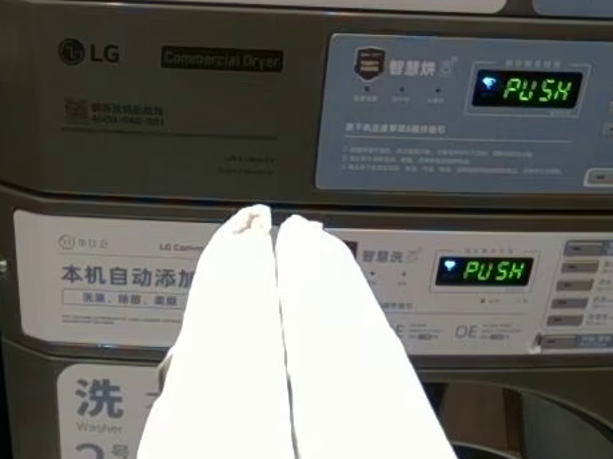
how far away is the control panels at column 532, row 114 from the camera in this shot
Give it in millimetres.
It's 604 mm away.
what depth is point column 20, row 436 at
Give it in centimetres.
69.7 cm from the camera.
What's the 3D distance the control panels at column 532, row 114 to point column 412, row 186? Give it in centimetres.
I get 8.9 cm.
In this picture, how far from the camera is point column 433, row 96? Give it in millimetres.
It's about 588 mm away.
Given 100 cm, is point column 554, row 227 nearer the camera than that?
yep
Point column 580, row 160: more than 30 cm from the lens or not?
yep
